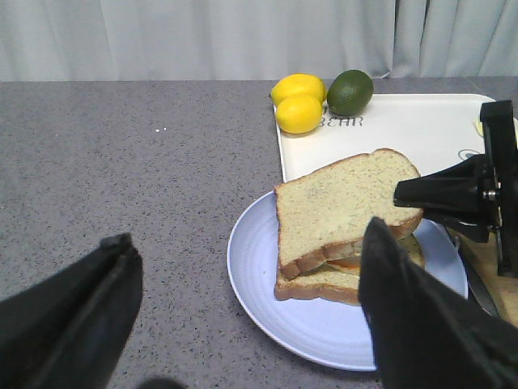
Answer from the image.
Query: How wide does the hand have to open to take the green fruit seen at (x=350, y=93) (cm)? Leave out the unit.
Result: 6.2
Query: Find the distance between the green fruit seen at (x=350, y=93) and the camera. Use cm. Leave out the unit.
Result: 61.3
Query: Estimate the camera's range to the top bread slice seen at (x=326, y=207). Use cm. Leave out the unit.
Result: 39.1
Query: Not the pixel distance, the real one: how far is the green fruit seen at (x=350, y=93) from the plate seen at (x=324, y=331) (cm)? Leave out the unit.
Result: 38.0
